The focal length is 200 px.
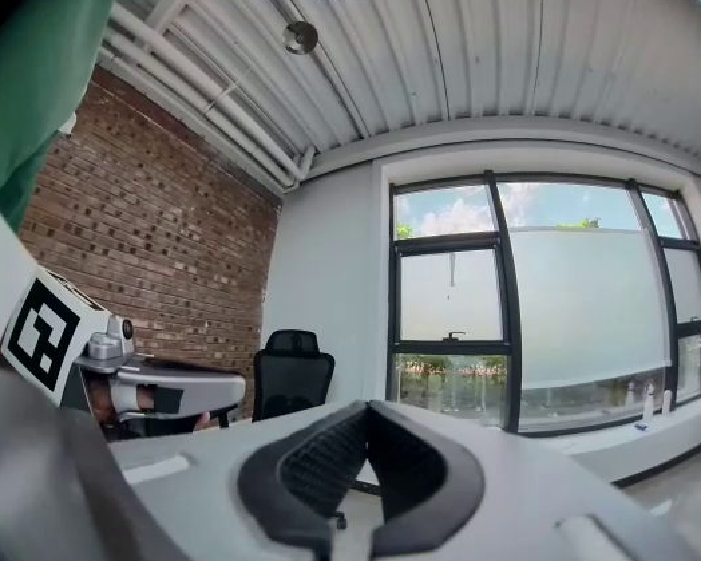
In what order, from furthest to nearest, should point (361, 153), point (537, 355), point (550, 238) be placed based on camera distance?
point (361, 153)
point (550, 238)
point (537, 355)

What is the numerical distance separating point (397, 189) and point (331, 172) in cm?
69.7

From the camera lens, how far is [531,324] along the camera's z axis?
1085 mm

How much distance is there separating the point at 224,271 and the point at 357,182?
4.440ft

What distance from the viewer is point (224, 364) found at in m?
1.379

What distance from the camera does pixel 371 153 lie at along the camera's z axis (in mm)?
1674

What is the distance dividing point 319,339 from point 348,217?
1010mm

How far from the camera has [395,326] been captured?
1.496 meters

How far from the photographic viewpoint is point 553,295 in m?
1.065

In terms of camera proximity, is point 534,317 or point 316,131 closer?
point 534,317

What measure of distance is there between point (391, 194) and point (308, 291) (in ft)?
3.900

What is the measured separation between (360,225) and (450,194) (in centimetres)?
89.7

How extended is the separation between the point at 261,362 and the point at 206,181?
1.430 metres

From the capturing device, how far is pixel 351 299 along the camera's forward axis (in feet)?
4.691

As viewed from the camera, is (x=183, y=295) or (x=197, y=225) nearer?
(x=183, y=295)

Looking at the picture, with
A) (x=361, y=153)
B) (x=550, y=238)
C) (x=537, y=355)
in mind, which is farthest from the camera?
(x=361, y=153)

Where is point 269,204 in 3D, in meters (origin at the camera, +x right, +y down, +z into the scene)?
(-0.825, -0.783, 1.969)

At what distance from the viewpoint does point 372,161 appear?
1753 mm

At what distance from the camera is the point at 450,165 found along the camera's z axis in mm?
1548

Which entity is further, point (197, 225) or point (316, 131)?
point (316, 131)

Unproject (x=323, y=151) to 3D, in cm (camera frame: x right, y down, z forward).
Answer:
(-29.5, -131.6, 191.7)

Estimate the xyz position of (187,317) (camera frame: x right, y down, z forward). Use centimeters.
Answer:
(-113.5, 23.1, 119.6)

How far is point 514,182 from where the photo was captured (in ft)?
4.699
